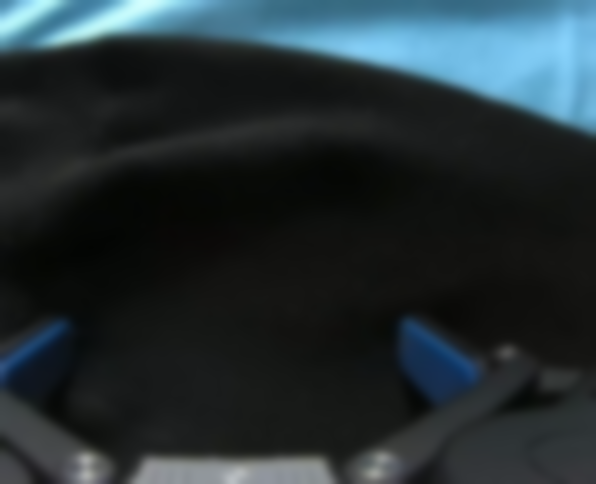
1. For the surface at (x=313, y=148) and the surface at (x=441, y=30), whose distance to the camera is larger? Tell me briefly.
The surface at (x=441, y=30) is deeper.
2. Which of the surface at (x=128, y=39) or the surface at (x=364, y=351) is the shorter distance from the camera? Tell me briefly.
The surface at (x=364, y=351) is in front.
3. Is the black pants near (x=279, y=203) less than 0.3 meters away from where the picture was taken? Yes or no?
Yes
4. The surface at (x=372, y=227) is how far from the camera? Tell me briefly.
Maybe 0.154 meters.
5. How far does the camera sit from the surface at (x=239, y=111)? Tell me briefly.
I'd say 0.166 meters.
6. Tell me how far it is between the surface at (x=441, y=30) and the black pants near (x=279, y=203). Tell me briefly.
Close to 0.113 meters.
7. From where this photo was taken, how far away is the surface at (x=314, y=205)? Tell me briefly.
It's 0.155 meters away.
